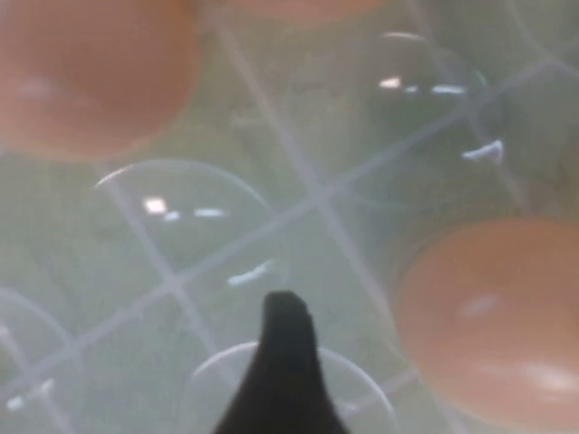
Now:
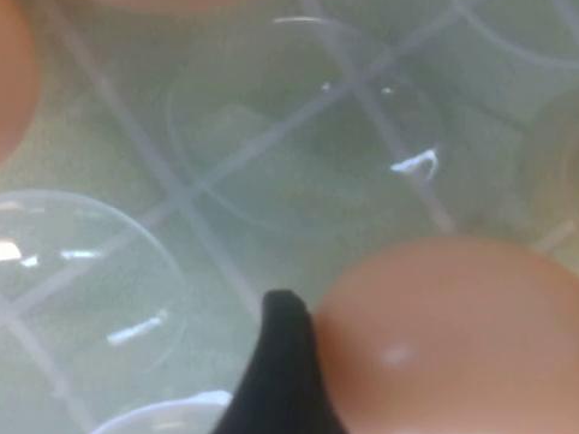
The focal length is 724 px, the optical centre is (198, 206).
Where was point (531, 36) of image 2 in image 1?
out of view
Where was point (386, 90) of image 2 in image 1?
[465, 96]
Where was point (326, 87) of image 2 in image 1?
[417, 91]
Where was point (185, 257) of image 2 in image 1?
[294, 220]
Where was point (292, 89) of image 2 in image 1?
[389, 91]
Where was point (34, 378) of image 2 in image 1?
[169, 306]
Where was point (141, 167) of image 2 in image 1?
[265, 146]
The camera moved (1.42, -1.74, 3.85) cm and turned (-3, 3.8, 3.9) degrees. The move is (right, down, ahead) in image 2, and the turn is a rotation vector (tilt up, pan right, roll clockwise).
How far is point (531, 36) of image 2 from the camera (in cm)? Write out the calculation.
In image 1: out of view, so can't triangulate
Estimated depth ~ 13.8 cm
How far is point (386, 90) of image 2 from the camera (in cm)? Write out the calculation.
In image 1: (465, 96)
Lens distortion: small
Without the rotation = (465, 96) rotated by (3, -3.8, -3.9) degrees = (405, 44)
Parallax in y = 44 - 90 = -46 px
Pixels from centre = 44 - 206 = -162 px
Depth = (focal length * move down - pixels from centre * move ahead) / parallax = (724 * (-1.74) - (-162) * 3.85) / (-46) = (-1259.76 - (-623.7)) / (-46) = -636.06 / (-46) = 13.8 cm
